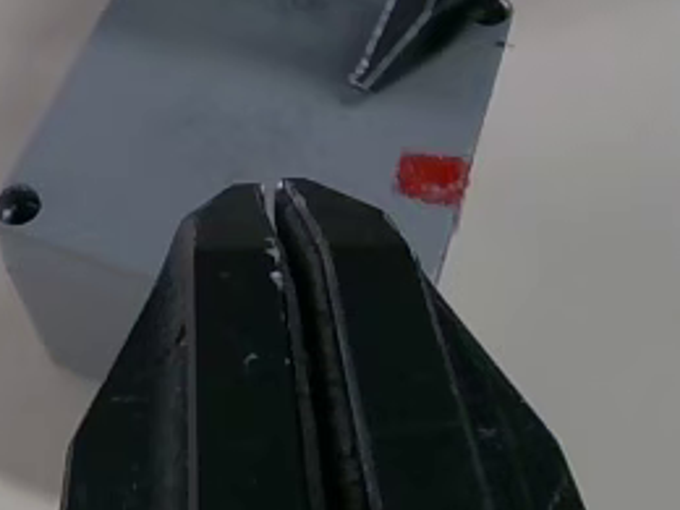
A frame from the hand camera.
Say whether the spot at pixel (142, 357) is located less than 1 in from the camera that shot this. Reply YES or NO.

NO

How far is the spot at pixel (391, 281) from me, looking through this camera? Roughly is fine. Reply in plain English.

The spot at pixel (391, 281) appears at a camera distance of 3 in.

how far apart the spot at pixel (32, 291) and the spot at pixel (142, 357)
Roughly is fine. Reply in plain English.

The Euclidean distance from the spot at pixel (32, 291) to the spot at pixel (142, 357) measures 5 in.

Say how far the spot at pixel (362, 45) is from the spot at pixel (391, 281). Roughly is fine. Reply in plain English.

Between the spot at pixel (362, 45) and the spot at pixel (391, 281), the distance is 5 in.

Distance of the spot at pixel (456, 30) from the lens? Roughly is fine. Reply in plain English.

The z-distance from the camera to the spot at pixel (456, 30) is 7 in.

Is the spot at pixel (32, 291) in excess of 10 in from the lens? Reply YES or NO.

NO

